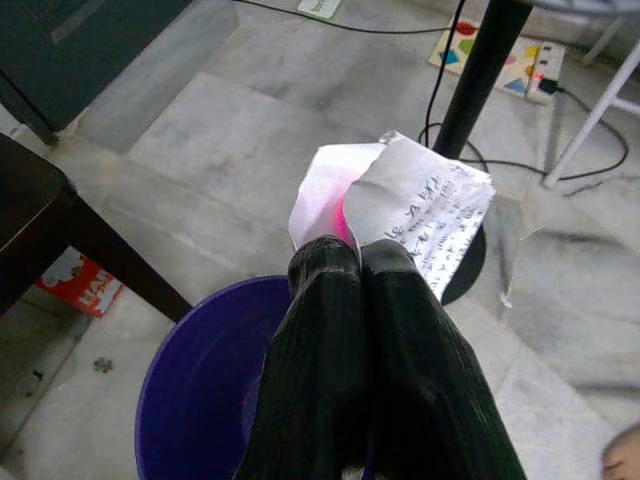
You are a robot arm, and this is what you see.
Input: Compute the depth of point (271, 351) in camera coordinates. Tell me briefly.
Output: About 64mm.
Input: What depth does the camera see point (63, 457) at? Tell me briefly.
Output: About 636mm from the camera.
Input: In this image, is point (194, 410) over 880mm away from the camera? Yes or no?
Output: no
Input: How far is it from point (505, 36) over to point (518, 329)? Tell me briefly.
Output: Roughly 497mm in a straight line.
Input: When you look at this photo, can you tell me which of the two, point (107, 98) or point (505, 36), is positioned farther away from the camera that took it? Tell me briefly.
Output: Point (107, 98) lies farther out.
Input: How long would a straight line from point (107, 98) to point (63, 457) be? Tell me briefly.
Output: About 723mm apart.
